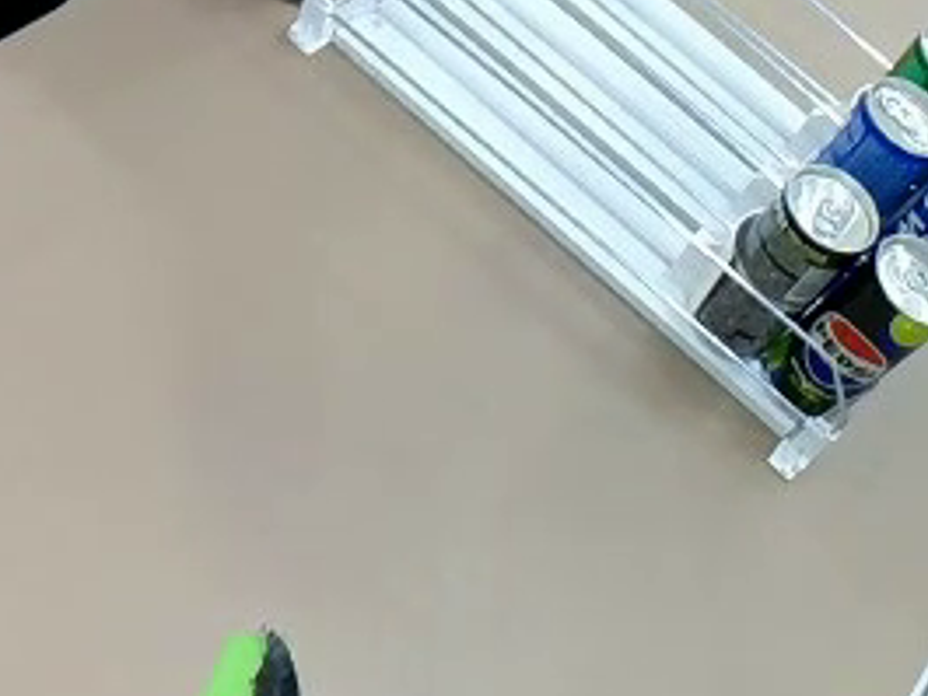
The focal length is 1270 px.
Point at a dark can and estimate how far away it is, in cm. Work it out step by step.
Pixel: (810, 236)
Opposite edges: (745, 220), (817, 292)
Size in the image = sqrt((817 - 745)^2 + (292 - 220)^2) = 102 px
Physical size: about 5.2 cm
Depth = focal length * physical size / size in the image = 1270 * 5.2 / 102 = 64.7 cm
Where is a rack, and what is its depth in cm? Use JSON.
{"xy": [544, 29], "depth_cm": 77.6}
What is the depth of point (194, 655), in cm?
52.0
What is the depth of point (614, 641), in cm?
59.1
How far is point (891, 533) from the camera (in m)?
0.682
